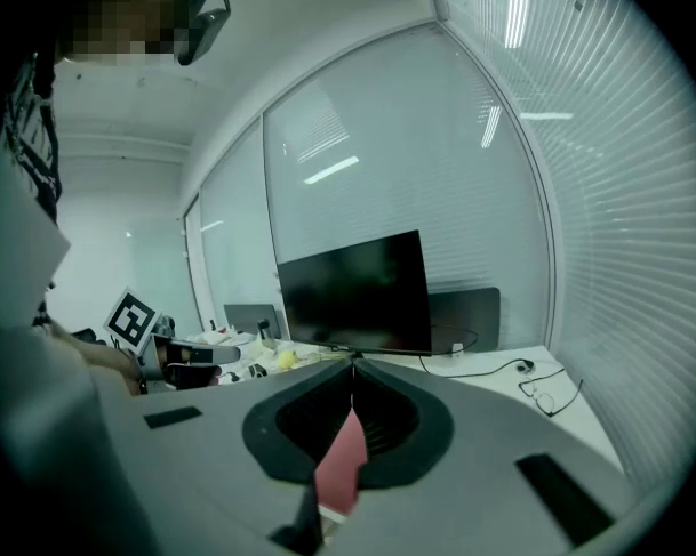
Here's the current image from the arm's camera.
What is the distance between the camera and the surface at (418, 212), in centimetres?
58.3
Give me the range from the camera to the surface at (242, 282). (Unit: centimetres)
122.5
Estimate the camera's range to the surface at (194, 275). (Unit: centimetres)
198.0
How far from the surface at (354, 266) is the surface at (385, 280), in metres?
0.111
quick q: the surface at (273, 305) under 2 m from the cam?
Yes.
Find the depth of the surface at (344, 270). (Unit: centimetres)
57.3
